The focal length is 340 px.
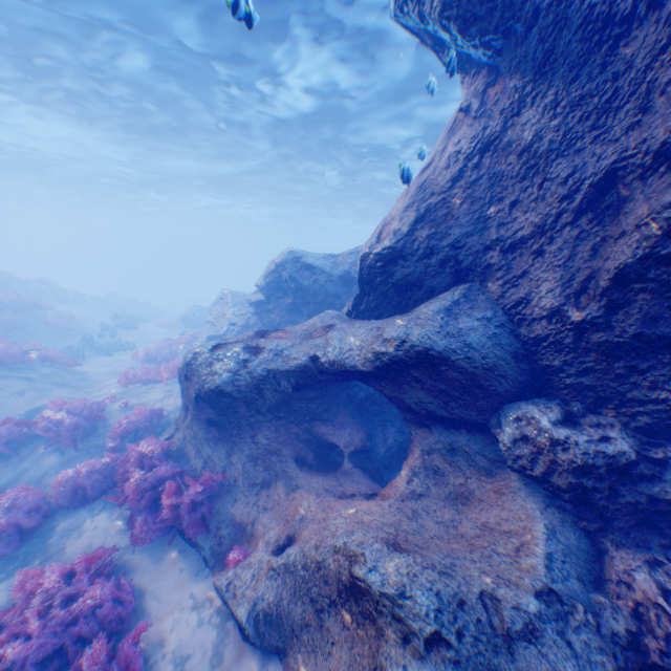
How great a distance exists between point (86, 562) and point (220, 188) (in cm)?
3380

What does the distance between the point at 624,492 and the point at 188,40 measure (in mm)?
17756

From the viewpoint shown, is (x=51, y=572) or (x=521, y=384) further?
(x=51, y=572)

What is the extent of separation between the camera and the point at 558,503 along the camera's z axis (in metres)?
4.40

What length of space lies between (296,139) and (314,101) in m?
4.79

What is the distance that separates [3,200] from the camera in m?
50.0

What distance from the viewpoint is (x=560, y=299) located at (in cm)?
448

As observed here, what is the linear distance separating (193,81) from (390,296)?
1560cm

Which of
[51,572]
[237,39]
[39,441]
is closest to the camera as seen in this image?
[51,572]

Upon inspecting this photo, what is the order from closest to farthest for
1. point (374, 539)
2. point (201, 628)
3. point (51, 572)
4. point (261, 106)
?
point (374, 539), point (201, 628), point (51, 572), point (261, 106)

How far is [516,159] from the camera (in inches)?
194

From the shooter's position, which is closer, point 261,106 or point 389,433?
point 389,433

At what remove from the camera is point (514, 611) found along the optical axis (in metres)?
3.42

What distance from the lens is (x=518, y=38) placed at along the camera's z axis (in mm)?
4414

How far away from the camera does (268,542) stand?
18.2 feet

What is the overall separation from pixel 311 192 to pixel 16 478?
30.1m

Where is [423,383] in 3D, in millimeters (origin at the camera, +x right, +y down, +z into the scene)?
(1381, 753, 5293)

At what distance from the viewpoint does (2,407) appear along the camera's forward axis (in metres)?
9.67

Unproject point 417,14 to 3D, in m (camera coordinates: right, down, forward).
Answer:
(1.18, -4.61, 4.81)

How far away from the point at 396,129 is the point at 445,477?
18.6m

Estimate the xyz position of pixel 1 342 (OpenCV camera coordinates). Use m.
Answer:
(-11.80, 0.24, 11.86)

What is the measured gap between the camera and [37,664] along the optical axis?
175 inches

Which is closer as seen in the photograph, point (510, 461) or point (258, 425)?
point (510, 461)
